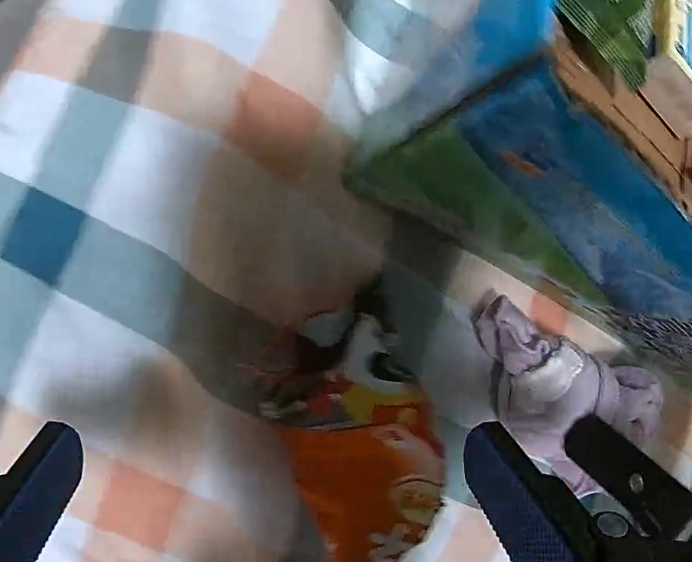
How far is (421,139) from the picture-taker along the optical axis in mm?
105

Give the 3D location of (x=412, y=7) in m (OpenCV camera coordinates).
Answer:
(0.031, -0.111, 0.167)

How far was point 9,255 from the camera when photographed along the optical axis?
136mm

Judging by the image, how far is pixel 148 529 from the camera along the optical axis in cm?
13.8

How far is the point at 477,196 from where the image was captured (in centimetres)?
12.1

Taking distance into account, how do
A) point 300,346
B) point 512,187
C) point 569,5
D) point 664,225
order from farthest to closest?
1. point 569,5
2. point 300,346
3. point 512,187
4. point 664,225

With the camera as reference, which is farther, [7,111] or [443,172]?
[7,111]

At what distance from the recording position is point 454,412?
174mm

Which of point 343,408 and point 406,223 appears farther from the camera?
point 406,223

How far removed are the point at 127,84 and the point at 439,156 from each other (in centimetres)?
11.5

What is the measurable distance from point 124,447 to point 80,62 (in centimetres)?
14.5

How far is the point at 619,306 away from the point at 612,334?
0.179ft

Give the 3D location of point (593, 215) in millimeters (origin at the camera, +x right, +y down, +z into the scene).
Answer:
(57, -15, 96)

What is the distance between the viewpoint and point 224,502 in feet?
0.477

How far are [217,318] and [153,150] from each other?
0.201 ft

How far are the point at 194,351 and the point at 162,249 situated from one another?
3.5cm

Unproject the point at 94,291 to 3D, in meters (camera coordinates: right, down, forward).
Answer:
(-0.084, 0.003, 0.141)

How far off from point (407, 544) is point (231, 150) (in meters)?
0.134

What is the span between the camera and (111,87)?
0.146 meters

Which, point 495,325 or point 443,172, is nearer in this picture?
point 443,172

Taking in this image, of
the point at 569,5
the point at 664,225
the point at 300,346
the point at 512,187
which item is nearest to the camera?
the point at 664,225

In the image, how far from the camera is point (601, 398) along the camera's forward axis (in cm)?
16.9

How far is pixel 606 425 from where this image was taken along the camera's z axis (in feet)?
0.448
